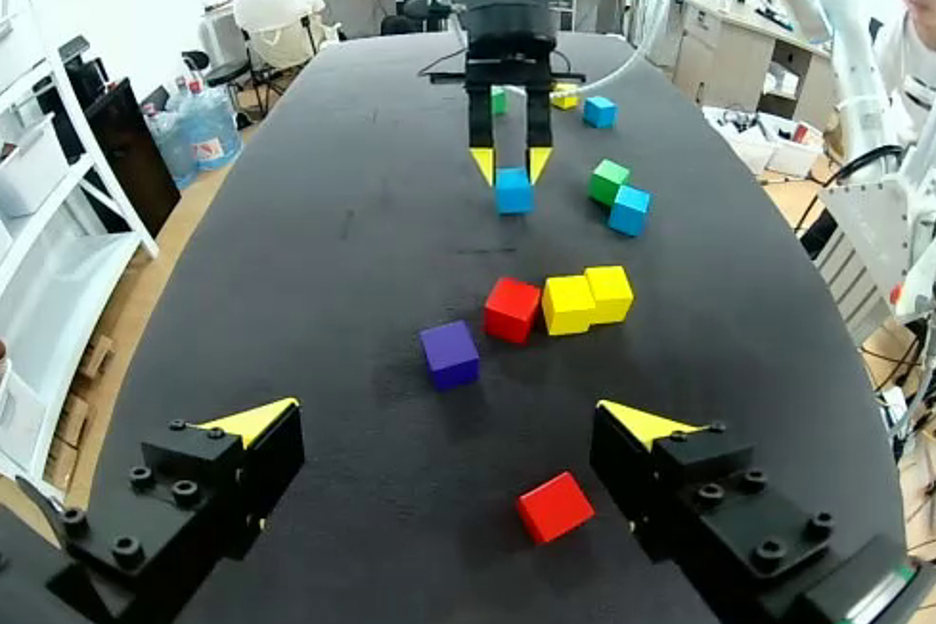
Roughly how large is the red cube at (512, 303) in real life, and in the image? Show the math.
Physical span: about 4.1 cm
Endpoints: (500, 338), (520, 282)
Apparent span = sqrt((520 - 500)^2 + (338 - 282)^2) = 59 px
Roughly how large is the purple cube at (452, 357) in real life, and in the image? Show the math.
Physical span: about 3.8 cm
Endpoints: (443, 326), (460, 383)
Apparent span = sqrt((460 - 443)^2 + (383 - 326)^2) = 59 px
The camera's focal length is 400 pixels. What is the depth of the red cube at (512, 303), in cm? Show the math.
Depth = focal length * physical span / apparent span = 400 * 4.1 / 59 = 27.8 cm
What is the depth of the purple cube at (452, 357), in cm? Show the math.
Depth = focal length * physical span / apparent span = 400 * 3.8 / 59 = 25.8 cm
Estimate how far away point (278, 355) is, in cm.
28.0
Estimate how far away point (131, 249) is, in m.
1.32
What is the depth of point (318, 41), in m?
1.90
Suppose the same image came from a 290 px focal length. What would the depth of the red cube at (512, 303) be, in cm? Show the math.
Depth = focal length * physical span / apparent span = 290 * 4.1 / 59 = 20.2 cm
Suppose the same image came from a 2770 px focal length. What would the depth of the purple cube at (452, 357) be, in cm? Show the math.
Depth = focal length * physical span / apparent span = 2770 * 3.8 / 59 = 178.4 cm
